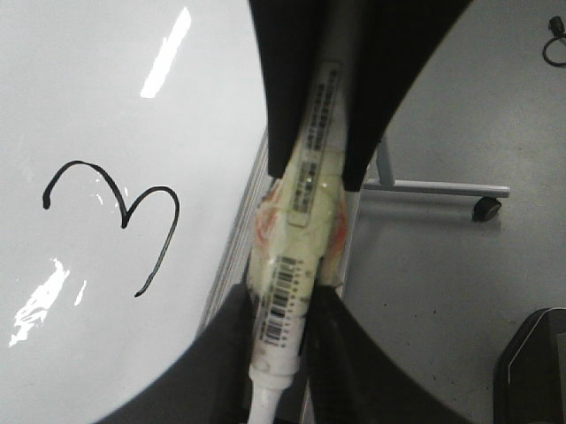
<question>Next: depth of the point at [417, 170] minus depth of the point at [418, 285]. In centimetres, please.</question>
<answer>17.3 cm</answer>
<question>Find out if the point at [500, 111] is farther than 230 cm from the camera
(Y/N)</question>
<answer>N</answer>
<question>Which is farther out, the point at [399, 185] or the point at [276, 155]?</question>
<answer>the point at [399, 185]</answer>
<question>For this photo, is the point at [457, 59] or the point at [500, 238] closer to the camera?</question>
<answer>the point at [500, 238]</answer>
<question>How far apart are the point at [500, 238] and the point at [276, 155] in real space, point to point? In centimetres, please.</question>
<answer>113.9 cm</answer>
<question>Judging from the image, how far is the point at [500, 111] from the point at [399, 185]? In centimetres, please.</question>
<answer>40.7 cm</answer>
